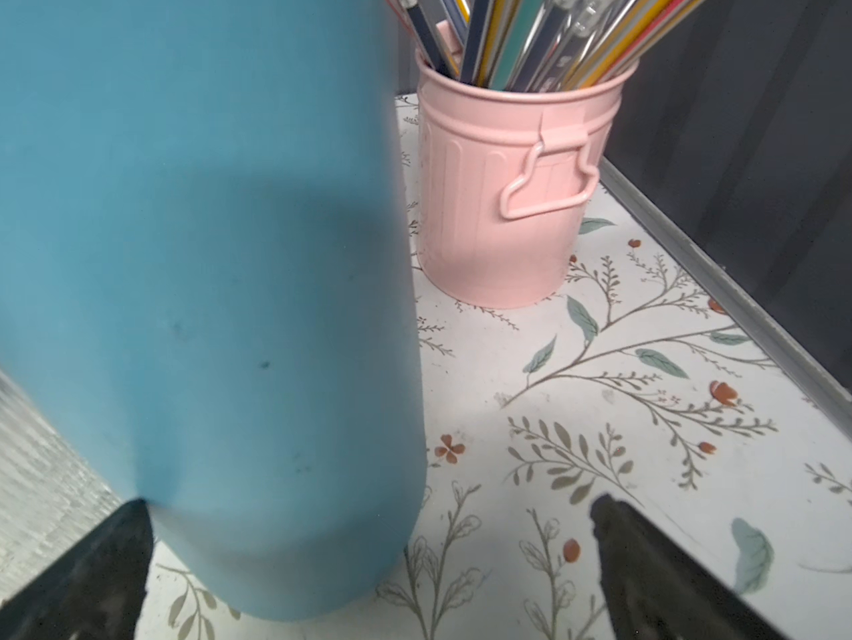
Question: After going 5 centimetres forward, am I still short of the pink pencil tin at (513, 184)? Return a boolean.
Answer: true

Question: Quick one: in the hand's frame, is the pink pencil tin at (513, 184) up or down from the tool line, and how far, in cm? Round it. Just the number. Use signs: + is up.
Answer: 3

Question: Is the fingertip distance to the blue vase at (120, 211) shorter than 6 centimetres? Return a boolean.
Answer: false

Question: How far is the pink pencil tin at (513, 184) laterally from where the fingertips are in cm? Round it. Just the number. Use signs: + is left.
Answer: -5

